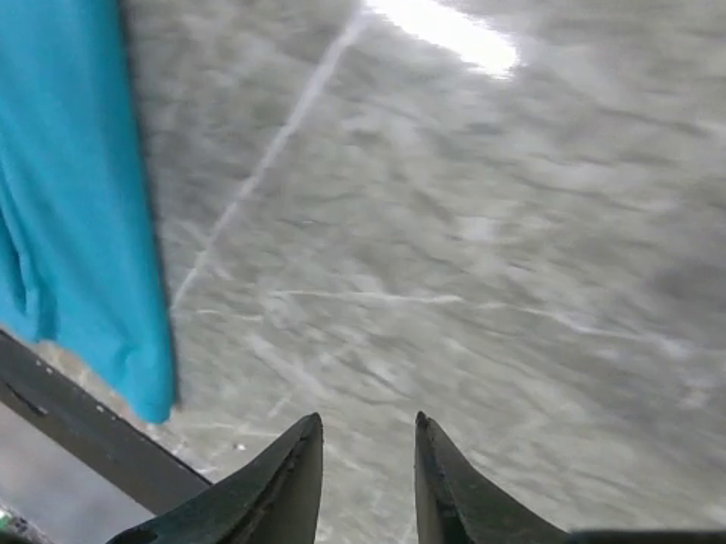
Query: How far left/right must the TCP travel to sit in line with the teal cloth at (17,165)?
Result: 18.2 cm left or so.
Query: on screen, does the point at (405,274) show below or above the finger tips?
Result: In the photo, the point at (405,274) is above the finger tips.
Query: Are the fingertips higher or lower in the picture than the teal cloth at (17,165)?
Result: In the picture, the fingertips appear lower than the teal cloth at (17,165).
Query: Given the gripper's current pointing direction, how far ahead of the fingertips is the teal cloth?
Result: 18.0 cm from the fingertips.
